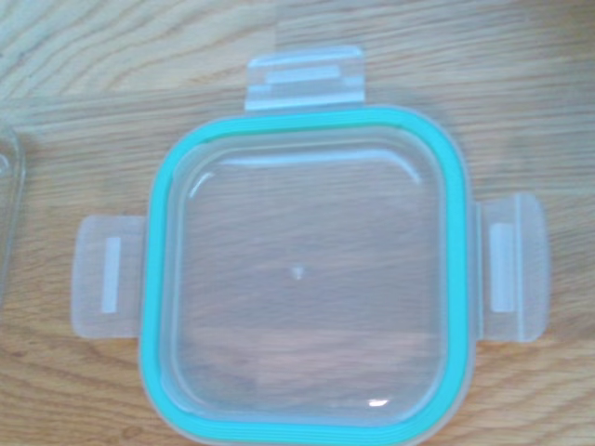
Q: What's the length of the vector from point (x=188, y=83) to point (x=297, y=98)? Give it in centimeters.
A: Around 5.0 cm
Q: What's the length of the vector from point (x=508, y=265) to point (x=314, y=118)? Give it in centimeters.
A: Around 9.0 cm
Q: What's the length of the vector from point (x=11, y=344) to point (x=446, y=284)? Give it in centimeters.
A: Around 18.4 cm
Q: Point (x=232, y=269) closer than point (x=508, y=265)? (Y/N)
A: N
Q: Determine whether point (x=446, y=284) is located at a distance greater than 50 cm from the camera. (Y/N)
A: N
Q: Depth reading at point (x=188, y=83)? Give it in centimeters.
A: Around 24.1 cm
